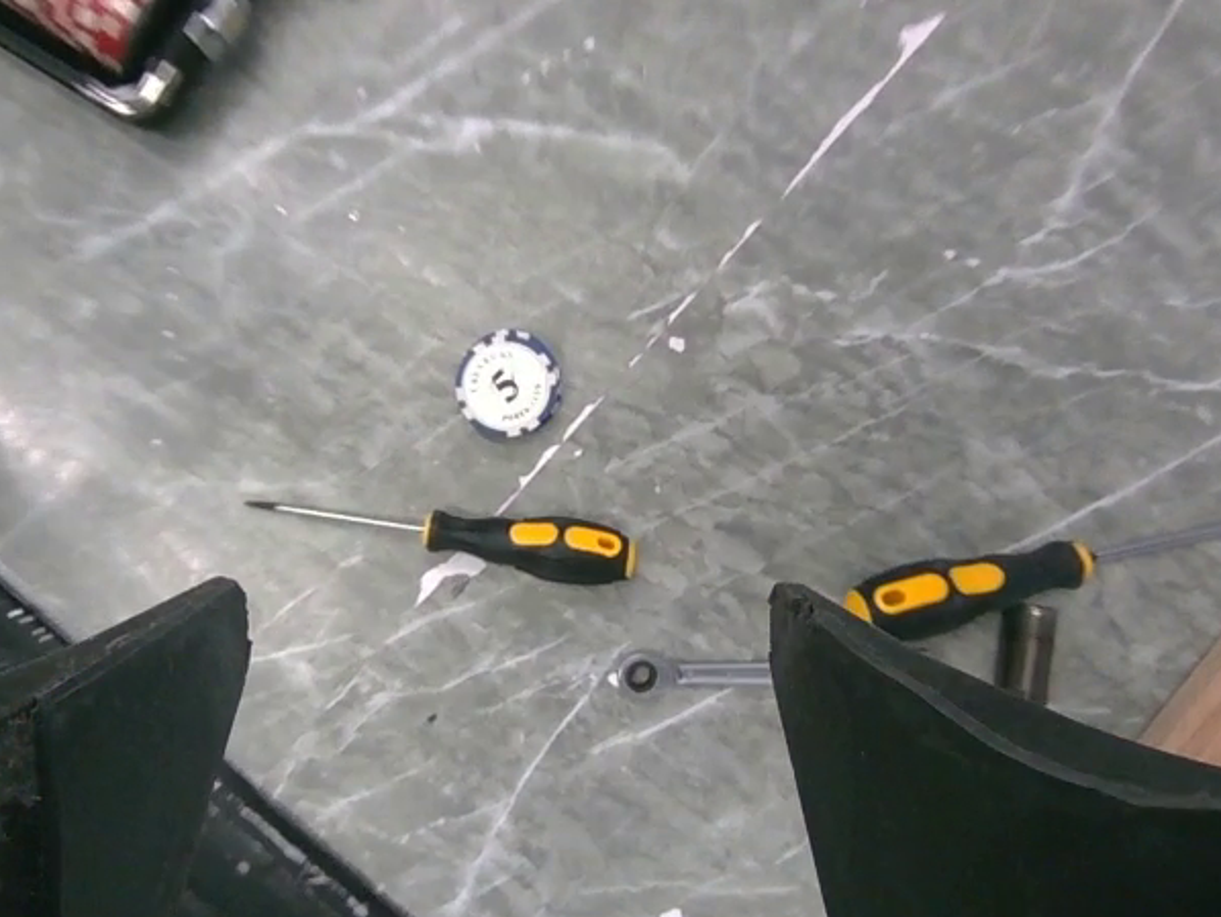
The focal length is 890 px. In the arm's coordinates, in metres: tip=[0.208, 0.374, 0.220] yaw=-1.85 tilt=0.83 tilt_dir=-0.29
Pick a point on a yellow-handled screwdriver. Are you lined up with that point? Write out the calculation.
Yellow-handled screwdriver: pixel (529, 540)
Spot straight below the gripper: (519, 507)
Gap right in the image ≈ 0.004 m
Gap up in the image ≈ -0.011 m
Image right, in the arm's axes = (cos(yaw), sin(yaw)) = (cos(-1.85), sin(-1.85)) = (-0.276, -0.961)
Image up, in the arm's axes = (-sin(yaw), cos(yaw)) = (0.961, -0.276)
Move = gap right * image right + gap up * image up = 0.004 * (-0.276, -0.961) + (-0.011) * (0.961, -0.276) = (-0.012, -0.001) m
New position = tip + move = (0.208, 0.374) + (-0.012, -0.001) = (0.196, 0.373) m
Distance to move = sqrt((-0.012)^2 + (-0.001)^2) = 0.012 m
Lined up (within 0.02 m)? 0.012 < 0.02, so yes
